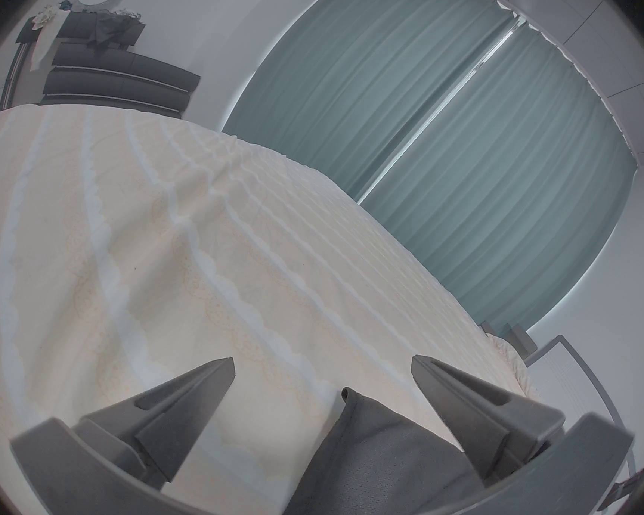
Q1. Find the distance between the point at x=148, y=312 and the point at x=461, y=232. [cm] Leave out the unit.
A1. 154.0

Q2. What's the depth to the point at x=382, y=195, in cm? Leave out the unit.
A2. 130.8

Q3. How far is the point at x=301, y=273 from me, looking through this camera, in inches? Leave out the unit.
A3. 8.7

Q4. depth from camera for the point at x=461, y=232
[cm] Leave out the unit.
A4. 117.4

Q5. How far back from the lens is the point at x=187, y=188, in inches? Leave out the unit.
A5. 7.4

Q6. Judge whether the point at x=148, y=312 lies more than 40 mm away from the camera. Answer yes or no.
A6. Yes.

